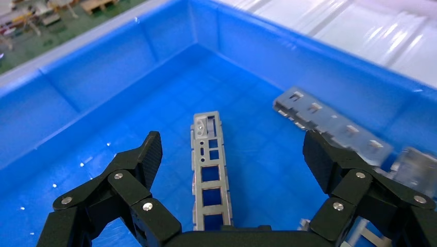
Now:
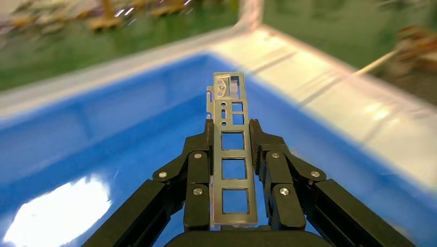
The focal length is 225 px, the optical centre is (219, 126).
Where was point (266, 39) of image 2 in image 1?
out of view
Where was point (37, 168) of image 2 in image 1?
[28, 143]
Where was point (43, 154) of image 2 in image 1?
[29, 128]
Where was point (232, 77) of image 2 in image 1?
moved
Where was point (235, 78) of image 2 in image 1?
moved
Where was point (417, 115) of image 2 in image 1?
out of view
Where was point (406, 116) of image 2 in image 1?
out of view
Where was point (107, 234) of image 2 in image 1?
on the gripper
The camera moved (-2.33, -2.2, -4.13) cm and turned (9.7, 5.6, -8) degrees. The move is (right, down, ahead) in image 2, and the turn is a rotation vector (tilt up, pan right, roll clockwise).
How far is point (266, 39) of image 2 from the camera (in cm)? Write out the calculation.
Same point in image 1: out of view, so can't triangulate
Depth ≈ 59.2 cm
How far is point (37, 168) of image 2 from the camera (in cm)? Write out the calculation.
Same point in image 1: (28, 143)
Lens distortion: small
With the camera's turn undone = (28, 143) rotated by (-9.7, -5.6, 8) degrees = (-21, 154)
Parallax in x = -21 − 37 = -58 px
Pixels from centre = -21 − 219 = -240 px
Depth = (focal length × move right − pixels from centre × move ahead) ÷ parallax = (225 × (-2.33) − (-240) × (-4.13)) ÷ (-58) = (-524.25 − 991.2) ÷ (-58) = -1515.45 ÷ (-58) = 26.1 cm
